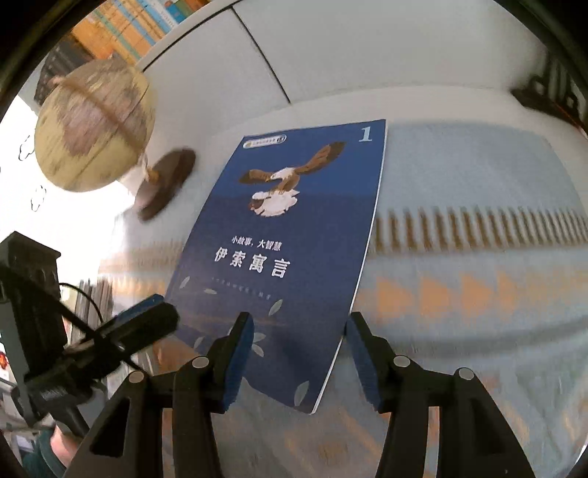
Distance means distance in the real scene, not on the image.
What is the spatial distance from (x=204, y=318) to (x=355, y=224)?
0.135 meters

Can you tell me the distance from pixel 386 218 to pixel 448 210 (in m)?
0.046

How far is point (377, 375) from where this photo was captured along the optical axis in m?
0.071

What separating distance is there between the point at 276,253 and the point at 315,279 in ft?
0.121

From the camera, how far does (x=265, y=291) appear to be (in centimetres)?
15.5

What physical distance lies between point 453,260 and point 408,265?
0.030 m

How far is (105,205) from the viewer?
1.585 ft

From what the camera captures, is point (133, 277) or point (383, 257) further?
point (133, 277)

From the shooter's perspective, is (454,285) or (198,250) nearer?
(454,285)

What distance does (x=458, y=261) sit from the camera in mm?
112

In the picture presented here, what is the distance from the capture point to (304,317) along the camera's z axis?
13.8 centimetres

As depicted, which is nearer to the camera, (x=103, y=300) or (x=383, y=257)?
(x=383, y=257)

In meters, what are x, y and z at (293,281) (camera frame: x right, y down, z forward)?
(-0.002, 0.014, 0.150)

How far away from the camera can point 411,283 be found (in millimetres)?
120

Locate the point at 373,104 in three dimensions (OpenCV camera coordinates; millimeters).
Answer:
(84, -170, 194)

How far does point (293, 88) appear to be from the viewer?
0.233 m

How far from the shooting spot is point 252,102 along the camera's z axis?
0.259m
